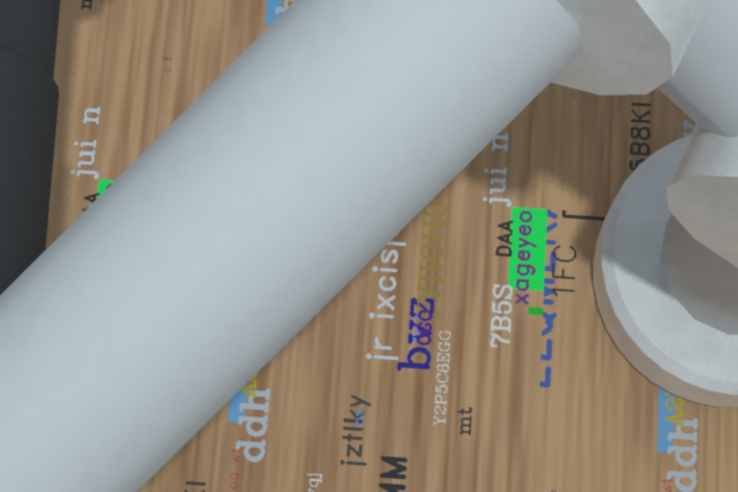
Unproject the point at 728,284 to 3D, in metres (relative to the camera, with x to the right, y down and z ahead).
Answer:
(0.128, 0.014, 0.621)

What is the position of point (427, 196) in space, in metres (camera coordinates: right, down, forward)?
(0.015, -0.013, 0.458)

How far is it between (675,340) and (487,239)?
93 millimetres

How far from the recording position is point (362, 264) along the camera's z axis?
0.460m

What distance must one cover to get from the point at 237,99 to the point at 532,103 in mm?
313

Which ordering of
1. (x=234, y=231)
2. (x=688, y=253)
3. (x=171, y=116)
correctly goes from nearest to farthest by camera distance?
(x=234, y=231), (x=688, y=253), (x=171, y=116)

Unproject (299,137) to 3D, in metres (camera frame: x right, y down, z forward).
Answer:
(-0.017, -0.027, 0.436)

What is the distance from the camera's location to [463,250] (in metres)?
0.721

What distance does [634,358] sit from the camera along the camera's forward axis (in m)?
0.695

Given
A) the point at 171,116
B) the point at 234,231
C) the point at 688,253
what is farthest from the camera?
the point at 171,116

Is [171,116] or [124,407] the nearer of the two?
[124,407]

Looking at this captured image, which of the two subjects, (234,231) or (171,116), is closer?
(234,231)

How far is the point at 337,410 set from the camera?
70.4cm

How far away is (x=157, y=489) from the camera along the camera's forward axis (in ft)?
2.281

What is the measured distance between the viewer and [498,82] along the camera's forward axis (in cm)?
44.3

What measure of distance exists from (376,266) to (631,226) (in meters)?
0.107

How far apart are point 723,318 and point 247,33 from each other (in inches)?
9.37

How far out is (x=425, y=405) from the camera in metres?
0.704

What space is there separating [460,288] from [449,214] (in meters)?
0.032

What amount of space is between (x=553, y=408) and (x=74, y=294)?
0.306 m

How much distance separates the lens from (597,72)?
1.535ft

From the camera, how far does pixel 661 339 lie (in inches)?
26.61
